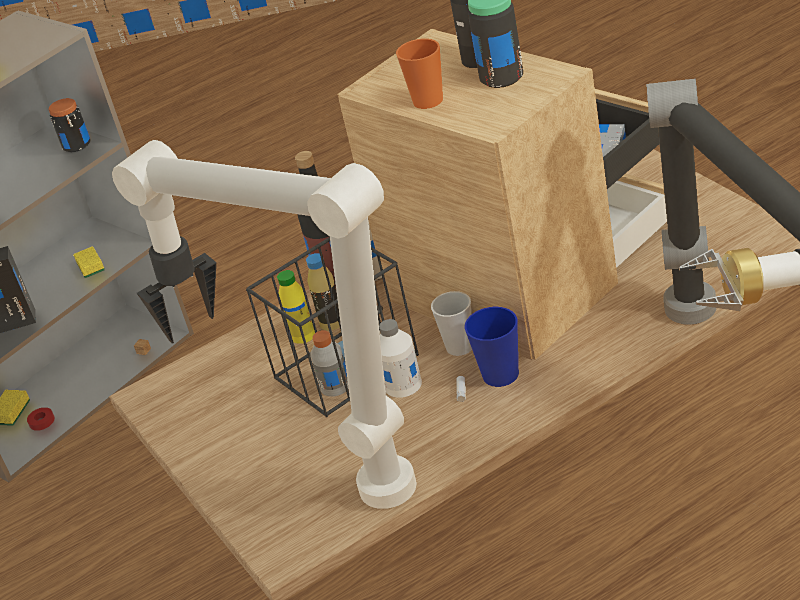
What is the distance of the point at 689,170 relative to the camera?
224.0 cm

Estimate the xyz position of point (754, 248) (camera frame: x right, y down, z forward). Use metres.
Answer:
(0.626, -0.091, 2.569)

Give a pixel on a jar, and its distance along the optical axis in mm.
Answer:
[495, 42], 2260 mm

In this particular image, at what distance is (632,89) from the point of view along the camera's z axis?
15.331 feet

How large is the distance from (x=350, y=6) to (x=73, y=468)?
2476 mm

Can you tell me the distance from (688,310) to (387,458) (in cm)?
58.9

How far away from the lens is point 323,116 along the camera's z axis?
4.912 m

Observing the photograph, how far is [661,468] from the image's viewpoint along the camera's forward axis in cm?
333.2

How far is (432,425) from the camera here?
2.362m

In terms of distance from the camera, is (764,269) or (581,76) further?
(581,76)

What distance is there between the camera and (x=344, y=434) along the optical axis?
2.173m

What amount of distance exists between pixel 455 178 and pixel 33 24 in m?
1.696

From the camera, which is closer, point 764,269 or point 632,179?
point 764,269

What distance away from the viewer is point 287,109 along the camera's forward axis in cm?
499.7

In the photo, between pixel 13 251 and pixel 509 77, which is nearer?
pixel 509 77

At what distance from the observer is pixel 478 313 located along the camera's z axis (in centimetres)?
239.5

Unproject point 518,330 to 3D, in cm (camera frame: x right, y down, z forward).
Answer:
(19.7, 5.1, 242.1)

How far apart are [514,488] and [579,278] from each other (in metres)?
1.020
